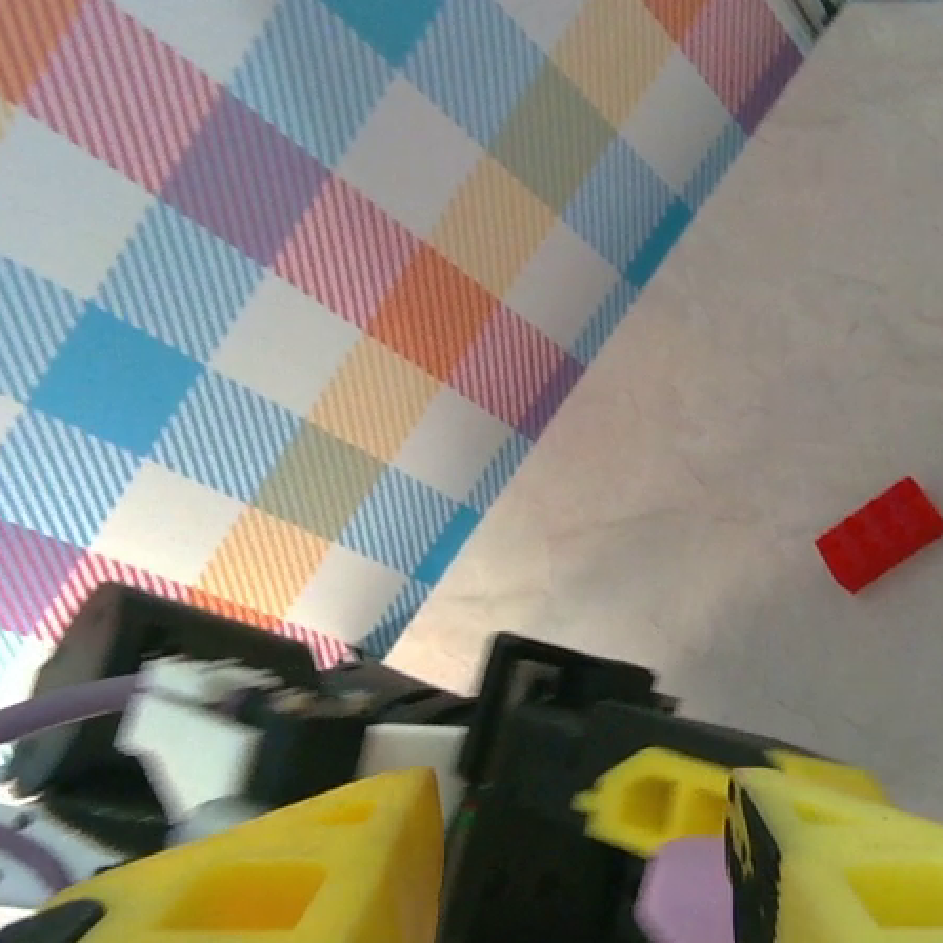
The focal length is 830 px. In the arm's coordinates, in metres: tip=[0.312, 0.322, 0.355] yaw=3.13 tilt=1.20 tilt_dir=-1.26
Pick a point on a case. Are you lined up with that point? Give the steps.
Case: at (685, 918)
Going straight down, the gripper lands: right of the picture
Offset right in the picture: about -0.009 m
Offset up in the picture: about -0.006 m
Picture right, in the arm's axes = (cos(yaw), sin(yaw)) = (cos(3.13), sin(3.13)) = (-1.000, 0.012)
Picture up, in the arm's axes = (-sin(yaw), cos(yaw)) = (-0.012, -1.000)
Move = offset right * picture right + offset up * picture up = -0.009 * (-1.000, 0.012) + (-0.006) * (-0.012, -1.000) = (0.009, 0.006) m
New position = tip + move = (0.312, 0.322) + (0.009, 0.006) = (0.321, 0.328) m
Distance to move = sqrt(0.009^2 + 0.006^2) = 0.011 m
Lined up (within 0.02 m)? 0.011 < 0.02, so yes
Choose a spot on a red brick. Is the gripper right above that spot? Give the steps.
Red brick: at (883, 533)
Going straight down, the gripper lands: right of the picture
Offset right in the picture: about -0.048 m
Offset up in the picture: about 0.216 m
Picture right, in the arm's axes = (cos(yaw), sin(yaw)) = (cos(3.13), sin(3.13)) = (-1.000, 0.012)
Picture up, in the arm's axes = (-sin(yaw), cos(yaw)) = (-0.012, -1.000)
Move = offset right * picture right + offset up * picture up = -0.048 * (-1.000, 0.012) + 0.216 * (-0.012, -1.000) = (0.045, -0.217) m
New position = tip + move = (0.312, 0.322) + (0.045, -0.217) = (0.357, 0.105) m
Distance to move = sqrt(0.045^2 + (-0.217)^2) = 0.222 m
Lined up (within 0.02 m)? 0.222 >= 0.02, so no
